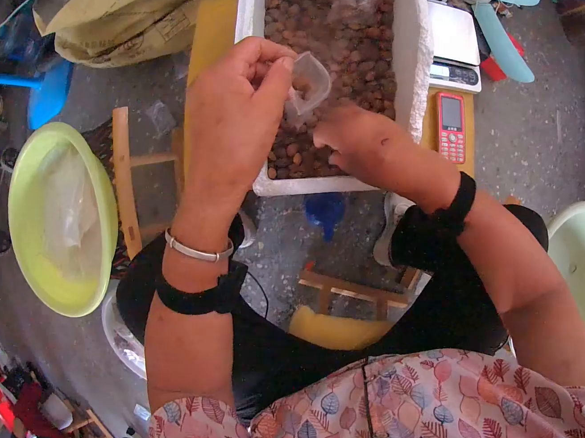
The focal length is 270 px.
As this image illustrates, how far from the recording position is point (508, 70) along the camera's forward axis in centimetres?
50.0

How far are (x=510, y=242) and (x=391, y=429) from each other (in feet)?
0.72

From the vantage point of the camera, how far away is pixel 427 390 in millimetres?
206

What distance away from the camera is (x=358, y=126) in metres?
0.27

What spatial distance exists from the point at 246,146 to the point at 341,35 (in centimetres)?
26.9

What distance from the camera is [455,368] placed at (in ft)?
0.73

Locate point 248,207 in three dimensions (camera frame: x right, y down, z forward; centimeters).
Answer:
(-11.6, -3.1, 71.7)

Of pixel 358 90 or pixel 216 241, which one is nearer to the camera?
pixel 216 241

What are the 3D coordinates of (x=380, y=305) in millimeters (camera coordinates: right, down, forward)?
(250, 250, 729)

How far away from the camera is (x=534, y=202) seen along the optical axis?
0.70 metres

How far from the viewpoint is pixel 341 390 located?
26.1 cm

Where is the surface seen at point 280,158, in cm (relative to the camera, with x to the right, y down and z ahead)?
(-1.8, -8.2, 36.8)

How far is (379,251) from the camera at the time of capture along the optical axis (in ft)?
2.36

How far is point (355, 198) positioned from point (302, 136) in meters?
0.41

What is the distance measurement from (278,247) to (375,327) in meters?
0.38

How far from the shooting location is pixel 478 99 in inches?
25.44

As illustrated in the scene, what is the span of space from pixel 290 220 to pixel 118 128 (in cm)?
49.8

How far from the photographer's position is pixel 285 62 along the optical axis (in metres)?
0.20

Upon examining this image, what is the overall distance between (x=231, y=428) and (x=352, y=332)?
293 mm

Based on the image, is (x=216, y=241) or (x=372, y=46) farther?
(x=372, y=46)
